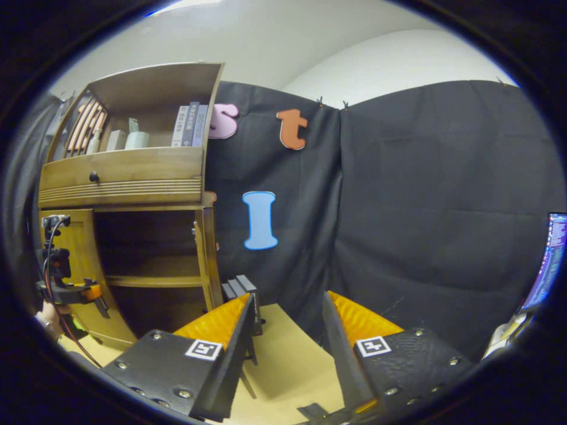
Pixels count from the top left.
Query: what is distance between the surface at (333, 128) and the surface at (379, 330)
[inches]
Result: roughly 49 inches
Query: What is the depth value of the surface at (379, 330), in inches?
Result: Maybe 3 inches.
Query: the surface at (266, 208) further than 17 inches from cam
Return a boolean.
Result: true
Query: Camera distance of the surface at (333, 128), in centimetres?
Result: That's 108 centimetres.
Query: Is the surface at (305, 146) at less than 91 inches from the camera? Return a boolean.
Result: true
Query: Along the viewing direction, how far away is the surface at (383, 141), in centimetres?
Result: Around 80 centimetres.
